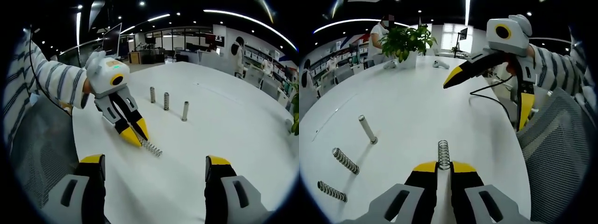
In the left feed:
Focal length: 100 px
**what depth is the spot at pixel (161, 112) at
Give it in cm. Answer in a sentence.**
The spot at pixel (161, 112) sits 30.3 centimeters from the camera.

**Please tell me the depth of the bare pin at (185, 112) as seen from the camera. Give it in cm. Answer in a sentence.**
Judging by eye, the bare pin at (185, 112) is 25.0 centimeters from the camera.

**depth from camera for the spot at pixel (127, 35)
Give it in cm. Answer in a sentence.**
The distance between the camera and the spot at pixel (127, 35) comes out to 446.6 centimeters.

**Assess if the spot at pixel (180, 58) is at a larger distance from the camera than the spot at pixel (201, 113). Return a boolean.**
True

**Is it the spot at pixel (126, 99) or the spot at pixel (191, 85) that's closer to the camera? Answer in a sentence.**
Between the spot at pixel (126, 99) and the spot at pixel (191, 85), the one more in the foreground is the spot at pixel (126, 99).

**How far is it from the spot at pixel (180, 58) over to the bare pin at (185, 112), in cm? Answer in a sentence.**
From the spot at pixel (180, 58) to the bare pin at (185, 112) it is 481.9 centimeters.

**Can you estimate how far the spot at pixel (126, 99) is from the spot at pixel (161, 112), in cm? Answer in a sentence.**
distance from the spot at pixel (161, 112) to the spot at pixel (126, 99) is roughly 12.9 centimeters

